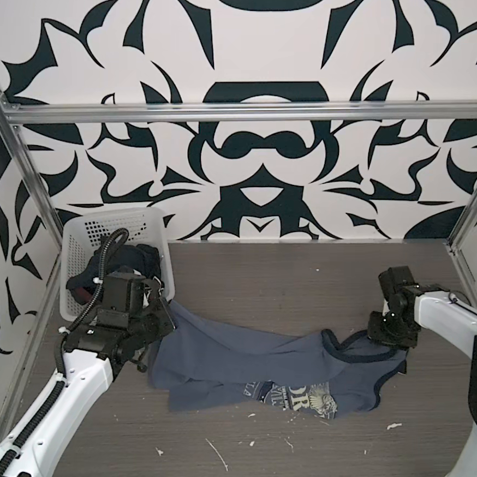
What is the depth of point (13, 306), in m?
1.030
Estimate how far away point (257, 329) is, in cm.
104.3
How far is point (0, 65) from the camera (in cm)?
88.7
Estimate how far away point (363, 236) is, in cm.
127.3
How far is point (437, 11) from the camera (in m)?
0.811
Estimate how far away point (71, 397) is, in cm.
49.5
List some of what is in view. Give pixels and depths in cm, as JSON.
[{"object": "blue-grey tank top", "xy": [197, 361], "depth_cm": 90.0}, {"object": "aluminium frame back crossbar", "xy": [10, 114], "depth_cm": 94.5}]
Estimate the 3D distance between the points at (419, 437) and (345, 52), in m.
0.824
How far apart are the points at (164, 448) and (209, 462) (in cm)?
9.9
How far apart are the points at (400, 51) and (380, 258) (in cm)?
57.5
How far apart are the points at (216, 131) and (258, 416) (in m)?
0.677
